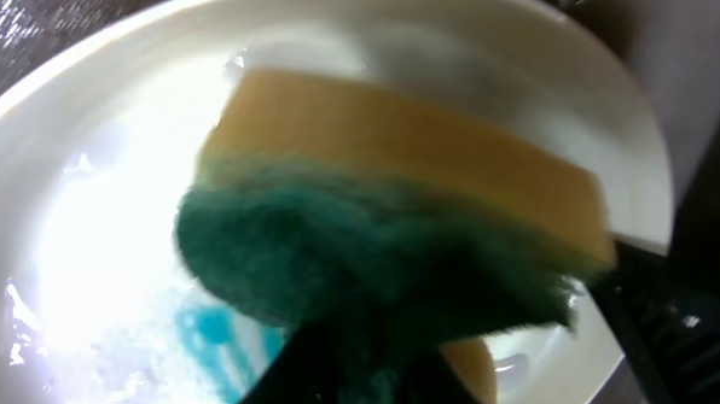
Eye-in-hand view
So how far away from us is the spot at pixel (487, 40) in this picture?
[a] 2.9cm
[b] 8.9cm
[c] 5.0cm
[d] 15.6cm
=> b
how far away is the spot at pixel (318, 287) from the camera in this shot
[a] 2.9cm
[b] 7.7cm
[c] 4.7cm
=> b
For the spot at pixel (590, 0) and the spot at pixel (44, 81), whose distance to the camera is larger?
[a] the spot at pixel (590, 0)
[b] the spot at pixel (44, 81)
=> a
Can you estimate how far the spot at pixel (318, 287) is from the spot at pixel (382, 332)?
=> 1.5cm.
